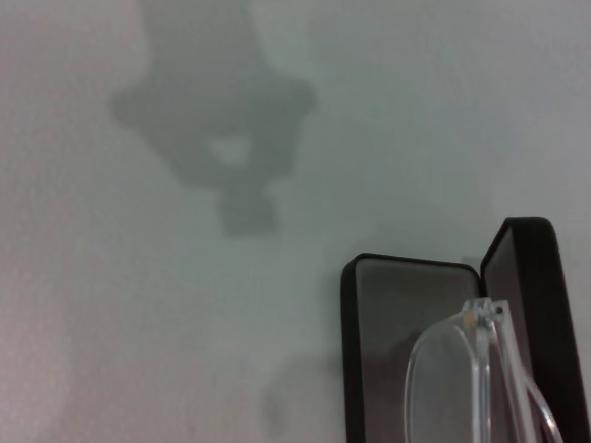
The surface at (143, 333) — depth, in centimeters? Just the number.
25.1
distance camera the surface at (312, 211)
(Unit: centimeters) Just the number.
30.1
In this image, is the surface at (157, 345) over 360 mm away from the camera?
no
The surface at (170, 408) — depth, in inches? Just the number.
9.6
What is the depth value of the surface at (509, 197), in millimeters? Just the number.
352
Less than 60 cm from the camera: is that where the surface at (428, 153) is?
yes
